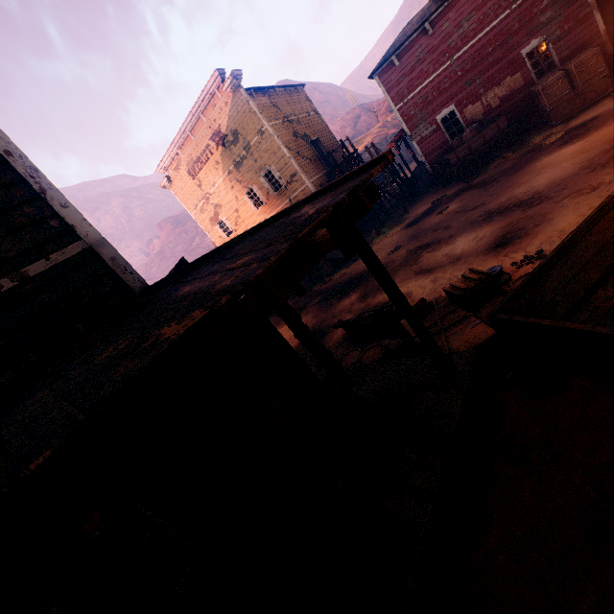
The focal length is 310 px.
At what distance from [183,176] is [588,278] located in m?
24.5

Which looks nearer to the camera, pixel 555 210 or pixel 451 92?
pixel 555 210

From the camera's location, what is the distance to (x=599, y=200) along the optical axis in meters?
6.94

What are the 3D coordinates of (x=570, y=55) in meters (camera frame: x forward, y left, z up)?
(13.28, -11.39, 10.89)

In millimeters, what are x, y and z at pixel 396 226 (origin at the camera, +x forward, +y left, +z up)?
(17000, -4967, 4436)

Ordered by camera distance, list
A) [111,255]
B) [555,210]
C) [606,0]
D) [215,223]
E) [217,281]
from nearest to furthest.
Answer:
1. [217,281]
2. [111,255]
3. [555,210]
4. [606,0]
5. [215,223]

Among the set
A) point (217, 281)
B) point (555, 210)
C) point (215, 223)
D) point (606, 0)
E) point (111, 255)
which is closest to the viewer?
point (217, 281)

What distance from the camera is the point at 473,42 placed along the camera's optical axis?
14.2 meters

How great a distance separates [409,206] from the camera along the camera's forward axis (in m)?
19.4

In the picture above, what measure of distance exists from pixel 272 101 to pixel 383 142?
27.8 metres

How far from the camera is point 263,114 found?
59.7ft

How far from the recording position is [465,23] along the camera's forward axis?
14008mm

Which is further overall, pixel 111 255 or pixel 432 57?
pixel 432 57

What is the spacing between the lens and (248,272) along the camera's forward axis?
6.68ft

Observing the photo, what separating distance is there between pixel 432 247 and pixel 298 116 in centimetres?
1577

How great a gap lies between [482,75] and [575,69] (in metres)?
3.84

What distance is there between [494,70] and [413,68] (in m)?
3.72

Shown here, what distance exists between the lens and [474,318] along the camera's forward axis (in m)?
5.01

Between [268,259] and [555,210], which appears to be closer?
[268,259]

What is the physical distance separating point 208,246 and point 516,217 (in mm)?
76144

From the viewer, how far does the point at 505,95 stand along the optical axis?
1481 centimetres

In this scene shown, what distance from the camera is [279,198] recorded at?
67.4 feet

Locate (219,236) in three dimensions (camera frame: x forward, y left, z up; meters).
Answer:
(24.62, 7.04, 5.66)
